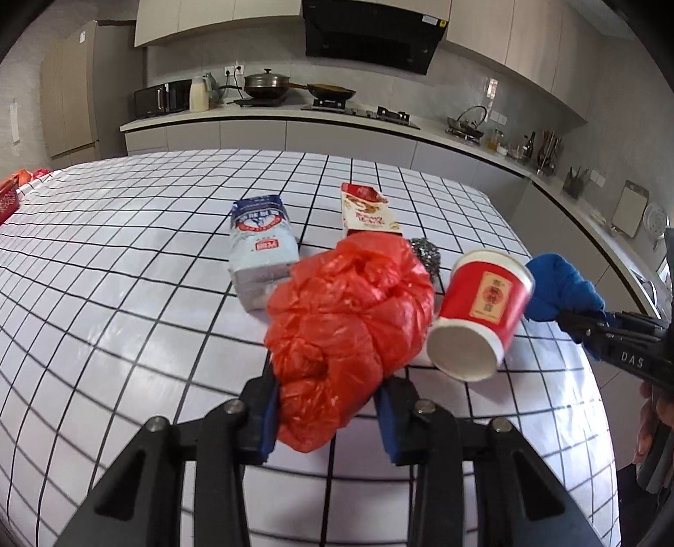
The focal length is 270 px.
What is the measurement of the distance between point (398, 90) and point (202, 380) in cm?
212.8

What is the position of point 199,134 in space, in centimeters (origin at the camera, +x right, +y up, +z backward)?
(-86.7, 91.3, -138.1)

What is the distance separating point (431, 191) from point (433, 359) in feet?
1.129

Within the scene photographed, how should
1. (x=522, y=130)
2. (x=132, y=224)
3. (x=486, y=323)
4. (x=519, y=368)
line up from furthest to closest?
(x=522, y=130) > (x=132, y=224) > (x=519, y=368) > (x=486, y=323)

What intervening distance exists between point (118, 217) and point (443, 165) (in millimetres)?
1642

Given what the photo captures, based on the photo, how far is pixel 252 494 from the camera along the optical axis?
95 mm

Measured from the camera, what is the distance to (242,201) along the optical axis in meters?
0.225

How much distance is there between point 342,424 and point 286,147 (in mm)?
1631

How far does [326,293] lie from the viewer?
9.7 centimetres

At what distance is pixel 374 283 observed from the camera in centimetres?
9.8

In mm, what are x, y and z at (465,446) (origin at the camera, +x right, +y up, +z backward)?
(39, -50, -60)

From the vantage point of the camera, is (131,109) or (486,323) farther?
(131,109)

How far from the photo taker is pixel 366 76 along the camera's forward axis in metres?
1.556

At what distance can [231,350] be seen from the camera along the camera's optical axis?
160mm

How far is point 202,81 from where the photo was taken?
1200mm

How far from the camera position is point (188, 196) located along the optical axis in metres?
0.312

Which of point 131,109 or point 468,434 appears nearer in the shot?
point 468,434

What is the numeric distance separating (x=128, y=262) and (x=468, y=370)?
307 millimetres

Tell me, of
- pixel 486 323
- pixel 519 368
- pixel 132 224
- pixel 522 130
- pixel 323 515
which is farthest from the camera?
pixel 522 130

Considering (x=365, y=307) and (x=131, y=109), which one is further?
(x=131, y=109)

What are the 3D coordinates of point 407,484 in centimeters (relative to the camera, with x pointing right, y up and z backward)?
(4.0, -11.5, -10.8)

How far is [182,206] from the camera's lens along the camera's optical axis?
28.9 centimetres

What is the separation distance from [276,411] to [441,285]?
201 millimetres
